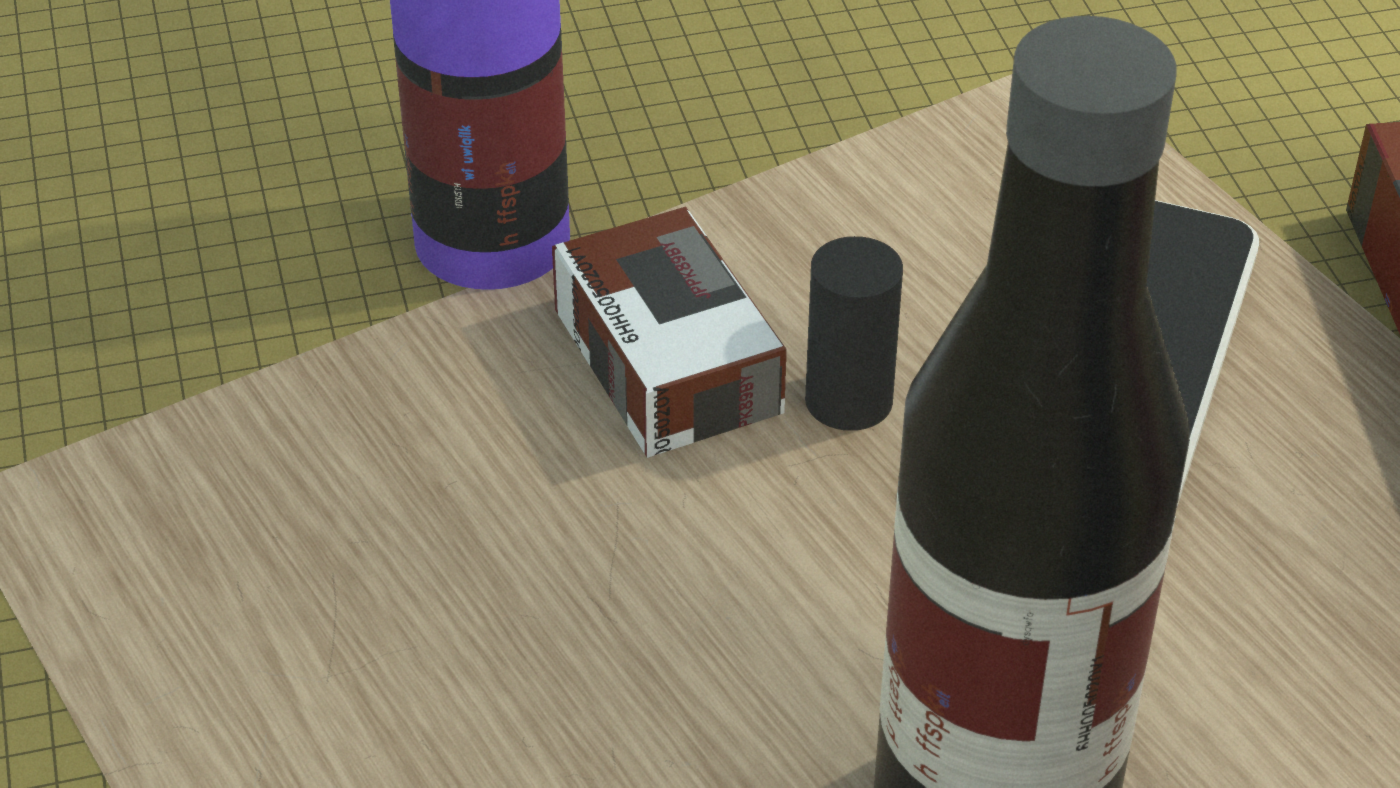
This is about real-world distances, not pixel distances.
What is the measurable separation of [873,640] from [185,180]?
0.284m

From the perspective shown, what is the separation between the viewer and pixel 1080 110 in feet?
1.506

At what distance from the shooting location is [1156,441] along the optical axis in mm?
514

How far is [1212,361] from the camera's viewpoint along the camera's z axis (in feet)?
2.413

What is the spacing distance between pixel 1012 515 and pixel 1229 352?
10.13 inches

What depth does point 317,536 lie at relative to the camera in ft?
2.286

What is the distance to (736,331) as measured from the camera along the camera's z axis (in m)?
0.717

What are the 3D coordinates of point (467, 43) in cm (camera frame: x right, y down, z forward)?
(-6.5, -9.8, 70.6)

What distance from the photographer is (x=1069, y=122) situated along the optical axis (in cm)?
46.1

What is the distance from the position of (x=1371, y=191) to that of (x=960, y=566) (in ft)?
0.983

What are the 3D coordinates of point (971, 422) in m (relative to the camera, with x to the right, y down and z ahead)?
(0.055, 0.006, 0.512)

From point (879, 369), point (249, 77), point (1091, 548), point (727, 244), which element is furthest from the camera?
point (249, 77)

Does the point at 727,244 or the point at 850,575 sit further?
the point at 727,244

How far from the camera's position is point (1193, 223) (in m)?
0.780

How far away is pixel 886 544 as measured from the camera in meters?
0.695

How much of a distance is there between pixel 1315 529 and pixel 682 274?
0.192 metres

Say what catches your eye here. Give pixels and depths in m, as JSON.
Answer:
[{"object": "bottle", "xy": [1042, 448], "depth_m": 0.506}, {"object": "cylinder", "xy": [853, 332], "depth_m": 0.700}]

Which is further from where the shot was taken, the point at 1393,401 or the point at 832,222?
the point at 832,222
